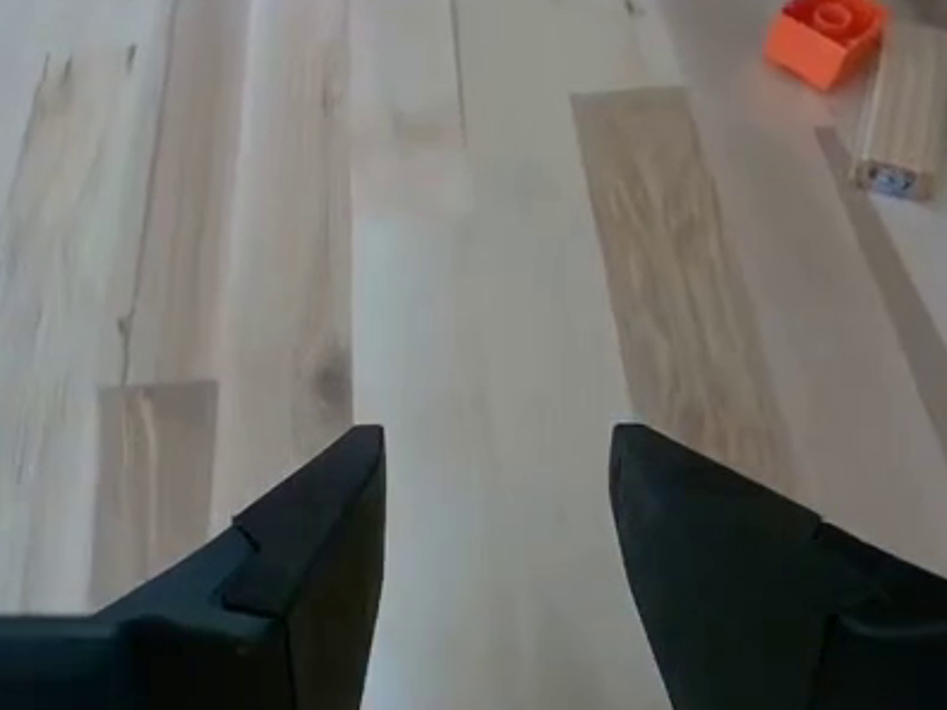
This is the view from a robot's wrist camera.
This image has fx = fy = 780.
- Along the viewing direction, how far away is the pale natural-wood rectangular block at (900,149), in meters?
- Around 0.27 meters.
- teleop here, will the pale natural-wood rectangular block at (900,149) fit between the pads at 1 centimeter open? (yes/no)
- No.
